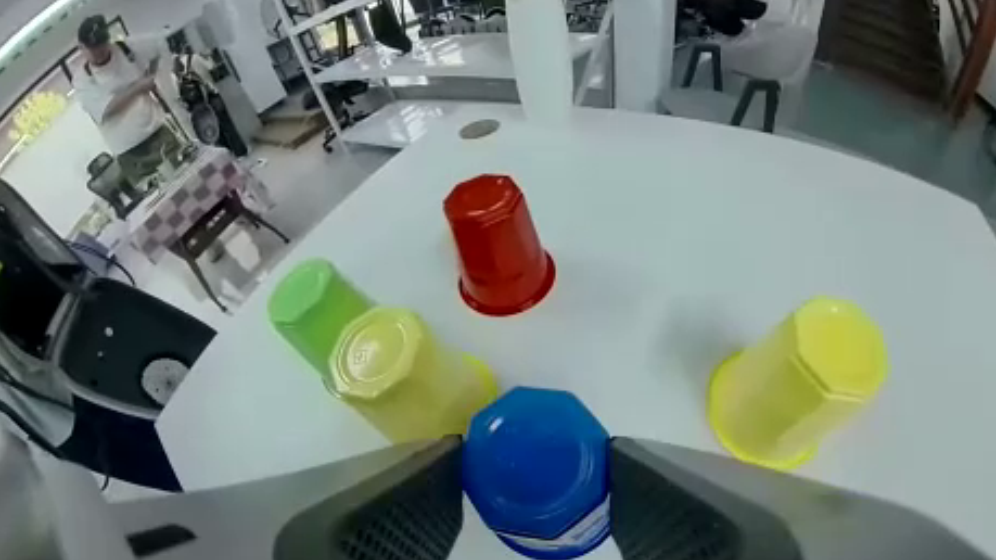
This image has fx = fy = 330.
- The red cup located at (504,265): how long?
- 9.3 cm
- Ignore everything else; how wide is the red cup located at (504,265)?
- 5.1 cm
